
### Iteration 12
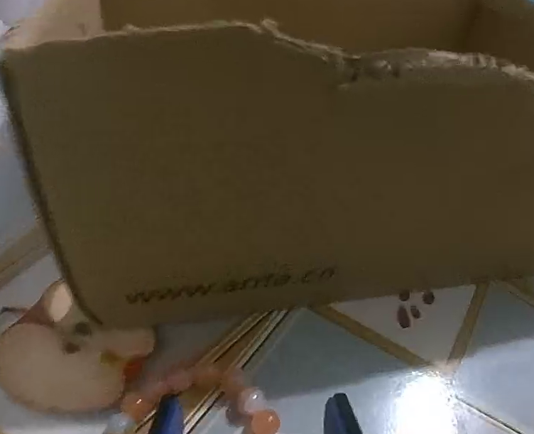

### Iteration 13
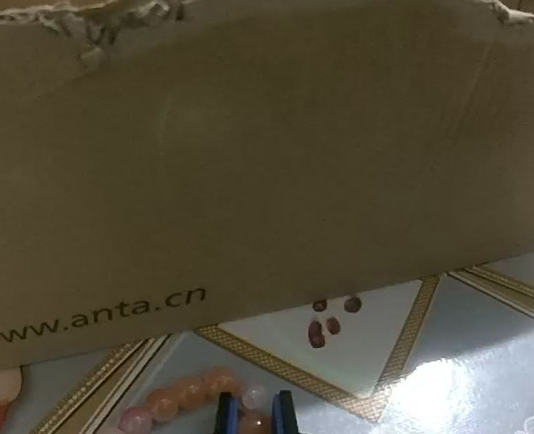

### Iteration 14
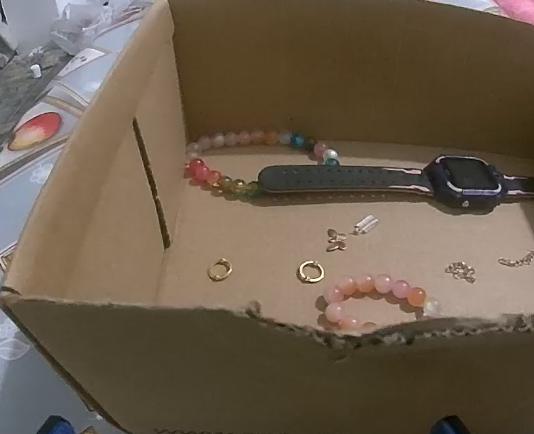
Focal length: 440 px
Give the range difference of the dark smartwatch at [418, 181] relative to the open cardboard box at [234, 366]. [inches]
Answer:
around 6.6 inches
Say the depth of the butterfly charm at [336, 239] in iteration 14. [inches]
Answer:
around 9.6 inches
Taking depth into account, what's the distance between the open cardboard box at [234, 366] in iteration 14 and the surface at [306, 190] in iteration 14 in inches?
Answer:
around 6.7 inches
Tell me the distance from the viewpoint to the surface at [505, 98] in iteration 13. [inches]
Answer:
around 3.9 inches
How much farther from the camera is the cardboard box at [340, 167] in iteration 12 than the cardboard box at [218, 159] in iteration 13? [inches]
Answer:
1.3 inches
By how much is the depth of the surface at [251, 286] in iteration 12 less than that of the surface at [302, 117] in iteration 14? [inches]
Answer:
5.4 inches
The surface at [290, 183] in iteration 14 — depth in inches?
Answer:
around 10.2 inches
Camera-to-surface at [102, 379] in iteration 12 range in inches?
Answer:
around 5.6 inches
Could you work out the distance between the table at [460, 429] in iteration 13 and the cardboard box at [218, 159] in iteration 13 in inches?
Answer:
around 4.3 inches
